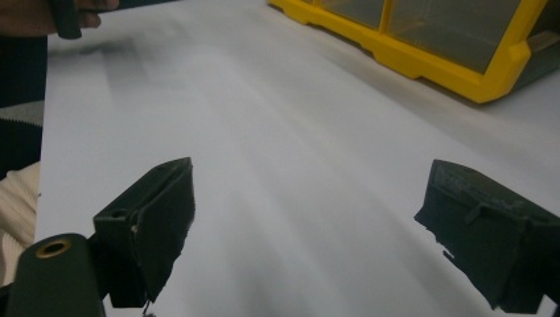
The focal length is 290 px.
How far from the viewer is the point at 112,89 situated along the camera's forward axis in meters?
0.30

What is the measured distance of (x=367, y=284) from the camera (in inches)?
5.72

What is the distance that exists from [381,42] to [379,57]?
0.01m

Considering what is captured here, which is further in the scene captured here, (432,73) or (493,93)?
(432,73)

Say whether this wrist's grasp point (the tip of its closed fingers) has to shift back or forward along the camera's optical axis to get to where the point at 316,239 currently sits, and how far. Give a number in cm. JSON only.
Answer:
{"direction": "forward", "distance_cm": 5.3}

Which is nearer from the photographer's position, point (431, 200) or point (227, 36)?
point (431, 200)

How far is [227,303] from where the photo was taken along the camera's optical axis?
0.14 m

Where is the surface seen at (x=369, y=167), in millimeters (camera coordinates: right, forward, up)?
(64, 203, -6)

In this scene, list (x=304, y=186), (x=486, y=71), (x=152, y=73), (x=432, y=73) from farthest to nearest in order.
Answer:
1. (x=152, y=73)
2. (x=432, y=73)
3. (x=486, y=71)
4. (x=304, y=186)

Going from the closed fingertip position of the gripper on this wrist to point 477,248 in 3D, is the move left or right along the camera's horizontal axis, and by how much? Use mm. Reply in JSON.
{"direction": "right", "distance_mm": 40}

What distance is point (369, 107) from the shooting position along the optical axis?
0.26 m

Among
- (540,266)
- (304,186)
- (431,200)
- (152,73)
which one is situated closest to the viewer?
(540,266)

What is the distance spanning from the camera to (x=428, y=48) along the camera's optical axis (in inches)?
10.67

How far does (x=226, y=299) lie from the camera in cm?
14.4

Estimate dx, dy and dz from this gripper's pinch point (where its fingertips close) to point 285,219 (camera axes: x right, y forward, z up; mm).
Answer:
(-5, 63, -31)

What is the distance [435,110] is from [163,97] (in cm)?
25.5

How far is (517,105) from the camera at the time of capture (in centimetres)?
24.9

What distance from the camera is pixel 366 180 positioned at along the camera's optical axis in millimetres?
195

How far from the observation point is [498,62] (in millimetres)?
214

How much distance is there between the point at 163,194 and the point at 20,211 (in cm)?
21.0

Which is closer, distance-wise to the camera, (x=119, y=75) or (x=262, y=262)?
(x=262, y=262)

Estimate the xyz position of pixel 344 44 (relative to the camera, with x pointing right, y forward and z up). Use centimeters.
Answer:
(8.0, 35.2, 14.0)

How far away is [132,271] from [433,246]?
153mm

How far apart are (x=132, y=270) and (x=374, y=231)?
0.14 metres

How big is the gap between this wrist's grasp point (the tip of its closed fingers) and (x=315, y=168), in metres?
0.09

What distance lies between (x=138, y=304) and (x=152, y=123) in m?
0.21

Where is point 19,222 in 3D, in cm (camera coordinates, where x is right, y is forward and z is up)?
(-18.5, 20.3, -4.6)
